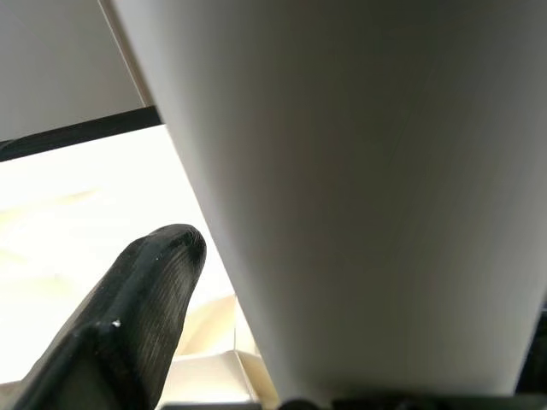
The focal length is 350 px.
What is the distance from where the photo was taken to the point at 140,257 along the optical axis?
72 mm

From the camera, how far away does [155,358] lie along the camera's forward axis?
67mm

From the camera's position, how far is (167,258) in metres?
0.076

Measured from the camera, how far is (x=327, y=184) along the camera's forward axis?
4.7 cm

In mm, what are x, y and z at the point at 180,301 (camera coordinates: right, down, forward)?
(-22, 23, 81)

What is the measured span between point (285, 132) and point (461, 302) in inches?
1.81

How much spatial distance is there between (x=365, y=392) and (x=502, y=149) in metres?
0.062

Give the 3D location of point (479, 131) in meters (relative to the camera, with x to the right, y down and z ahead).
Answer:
(0.026, -0.009, 0.044)

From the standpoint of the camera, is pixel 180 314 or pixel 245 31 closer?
pixel 245 31

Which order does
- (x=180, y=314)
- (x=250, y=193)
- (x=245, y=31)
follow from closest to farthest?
(x=245, y=31) → (x=250, y=193) → (x=180, y=314)

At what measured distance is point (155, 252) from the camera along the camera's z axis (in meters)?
0.075

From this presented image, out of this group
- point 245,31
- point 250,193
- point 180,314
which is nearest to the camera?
point 245,31

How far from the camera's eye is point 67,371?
5.4 cm

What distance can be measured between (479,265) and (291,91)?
0.143 ft

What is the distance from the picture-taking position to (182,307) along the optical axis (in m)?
0.082

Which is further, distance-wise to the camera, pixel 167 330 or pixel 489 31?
pixel 167 330

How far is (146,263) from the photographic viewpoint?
71 mm

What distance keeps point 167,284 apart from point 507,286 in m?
0.065

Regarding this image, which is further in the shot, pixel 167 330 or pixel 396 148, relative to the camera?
pixel 167 330

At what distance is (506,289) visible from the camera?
6.1 cm

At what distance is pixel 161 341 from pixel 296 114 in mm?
55

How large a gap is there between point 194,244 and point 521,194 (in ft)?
0.236

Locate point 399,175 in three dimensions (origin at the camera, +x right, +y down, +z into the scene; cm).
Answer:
(1.6, -0.3, 4.3)
